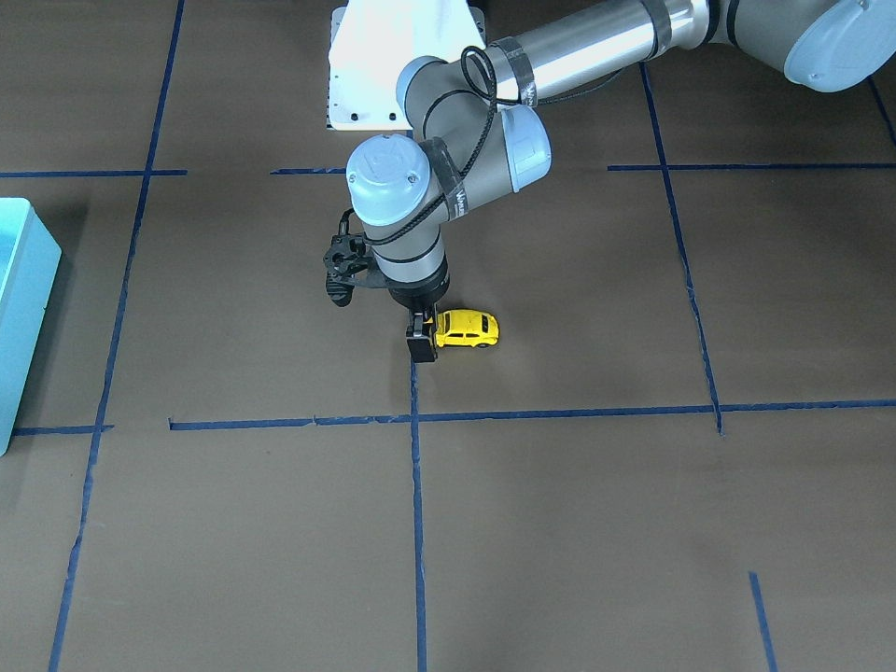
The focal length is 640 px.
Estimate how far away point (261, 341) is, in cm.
87.3
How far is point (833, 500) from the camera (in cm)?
81.3
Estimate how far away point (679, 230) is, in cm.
97.0
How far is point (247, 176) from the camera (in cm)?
97.7
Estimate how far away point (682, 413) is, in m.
0.85
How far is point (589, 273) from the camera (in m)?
0.94
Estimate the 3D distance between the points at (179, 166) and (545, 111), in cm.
58.2
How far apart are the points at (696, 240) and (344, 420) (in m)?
0.58
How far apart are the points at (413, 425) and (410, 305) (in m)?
0.17
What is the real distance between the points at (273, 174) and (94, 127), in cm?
29.4
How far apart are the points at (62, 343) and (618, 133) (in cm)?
88.0
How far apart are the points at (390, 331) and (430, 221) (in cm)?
29.6
